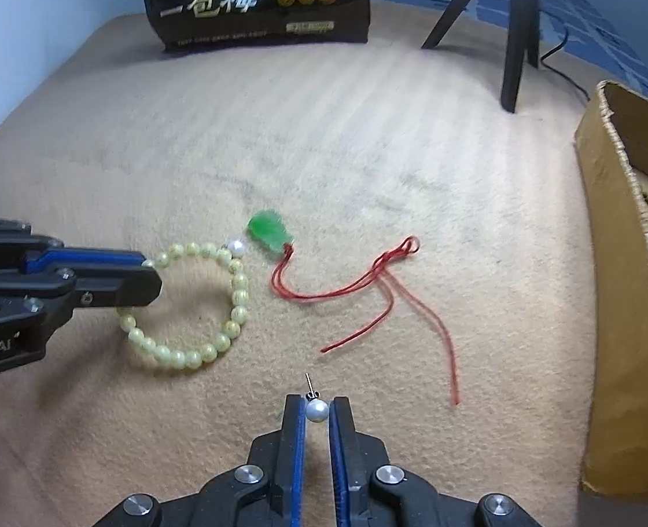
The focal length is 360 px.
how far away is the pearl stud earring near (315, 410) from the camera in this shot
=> 11.9 centimeters.
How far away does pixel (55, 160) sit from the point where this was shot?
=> 25.5 centimeters.
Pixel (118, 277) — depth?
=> 13.0 centimeters.
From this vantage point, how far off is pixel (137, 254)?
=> 15.1 centimeters.
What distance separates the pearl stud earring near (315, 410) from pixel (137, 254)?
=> 10.7 centimeters.
